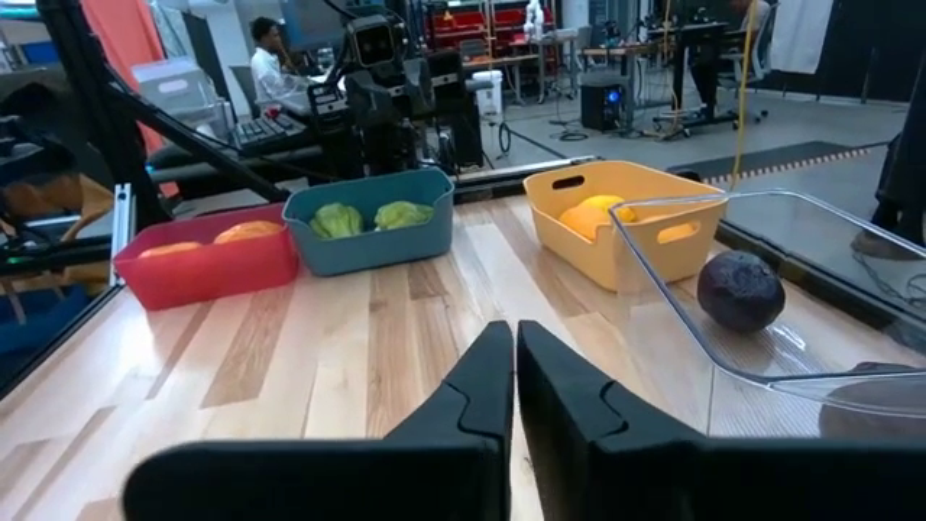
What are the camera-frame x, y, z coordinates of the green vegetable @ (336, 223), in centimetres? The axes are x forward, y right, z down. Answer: (58.8, -16.6, -5.3)
